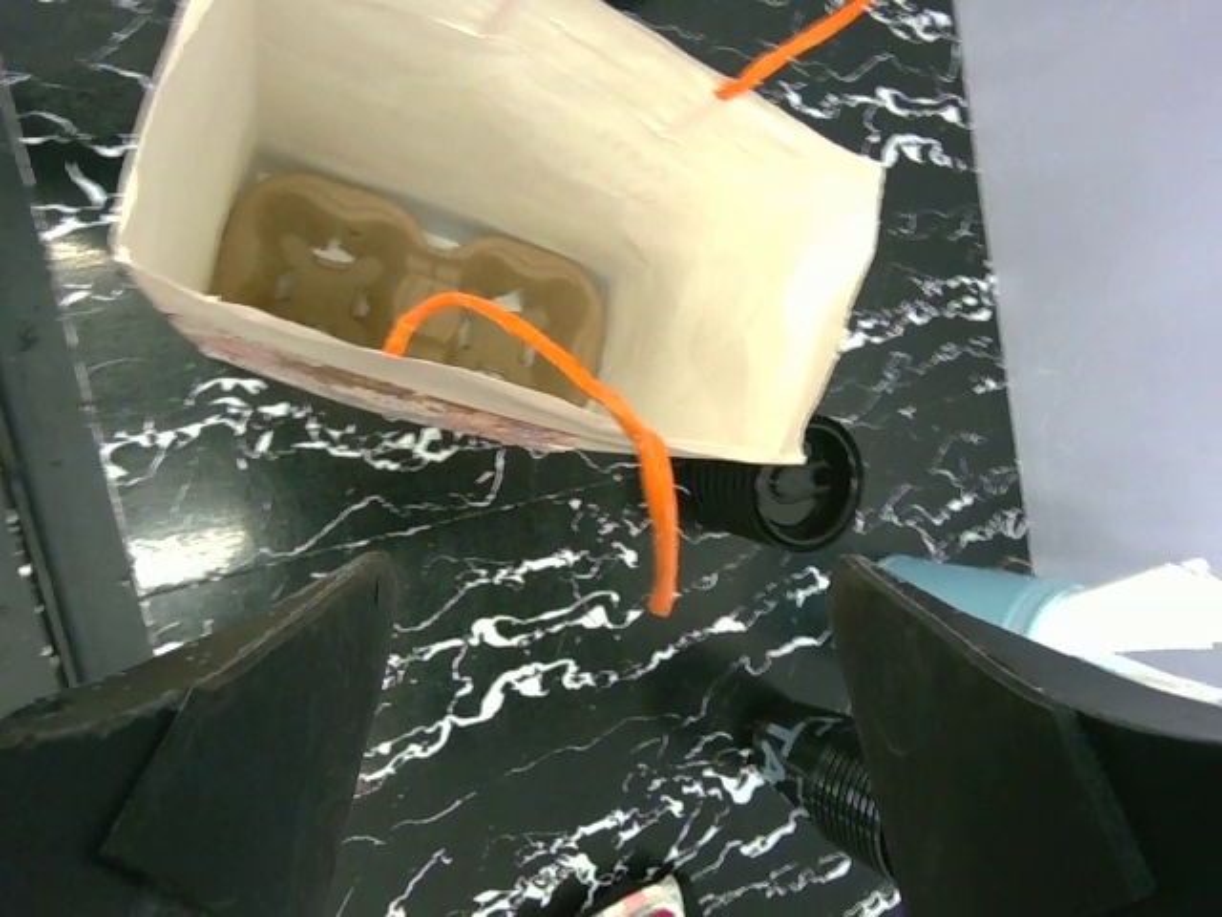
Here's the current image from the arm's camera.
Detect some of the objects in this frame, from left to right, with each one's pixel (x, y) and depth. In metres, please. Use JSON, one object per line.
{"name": "brown plastic tray", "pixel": [337, 258], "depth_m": 0.437}
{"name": "black ribbed cup", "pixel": [806, 507], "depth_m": 0.504}
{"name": "black ribbed cup", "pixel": [823, 767], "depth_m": 0.487}

